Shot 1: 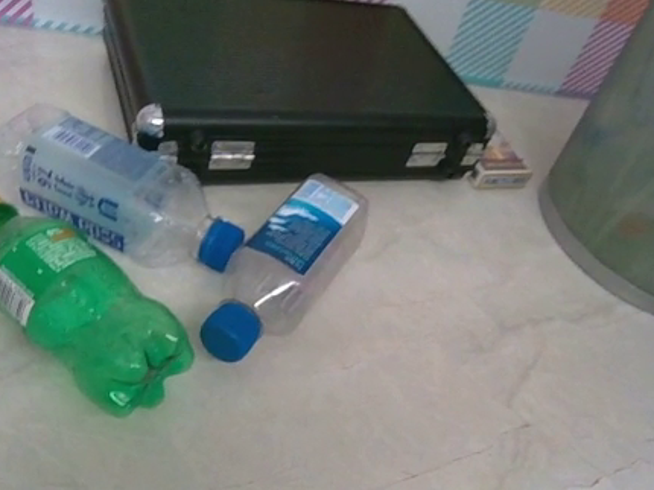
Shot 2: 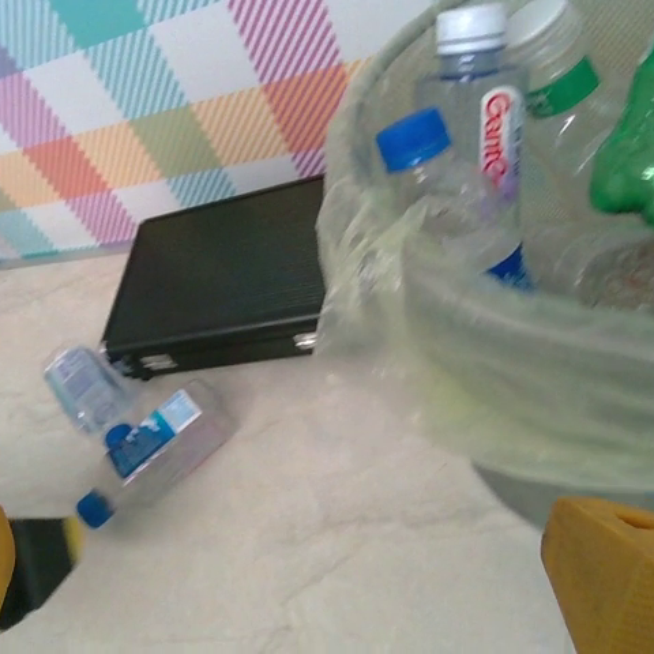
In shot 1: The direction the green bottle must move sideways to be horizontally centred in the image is right.
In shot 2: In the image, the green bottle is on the right.
